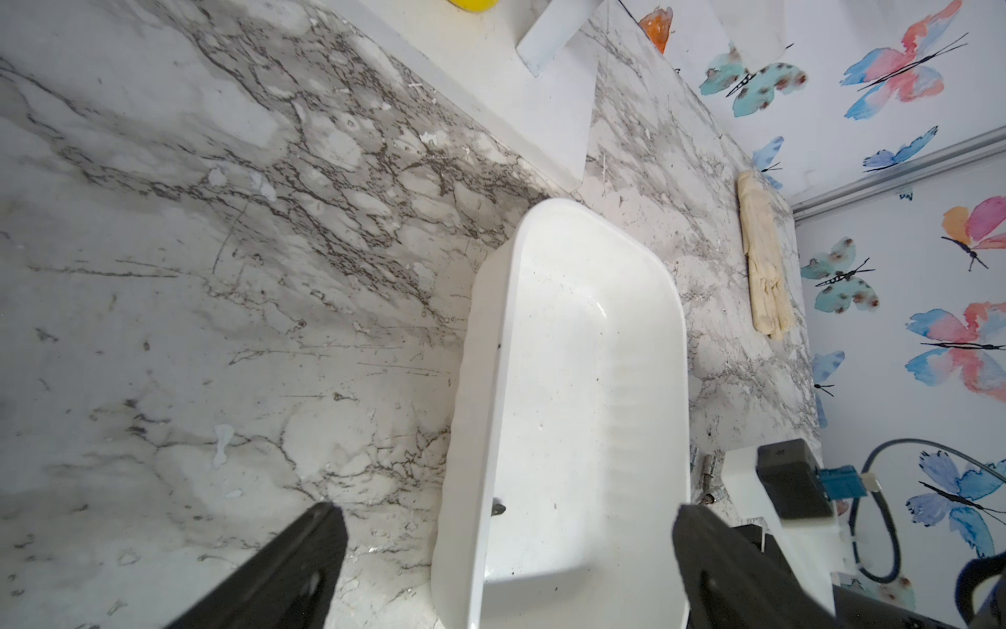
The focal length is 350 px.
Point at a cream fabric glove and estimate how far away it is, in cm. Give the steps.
Pixel: (766, 278)
Edges: (744, 172), (777, 339)
Span in the image = √((777 − 744)² + (339 − 172)²) = 170 px
Real span ≈ 24.8 cm
Depth = focal length × real span ÷ span in the image = 350 × 24.8 ÷ 170 = 51.1 cm
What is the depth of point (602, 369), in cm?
29.4
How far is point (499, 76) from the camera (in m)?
0.261
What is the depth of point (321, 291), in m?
0.181
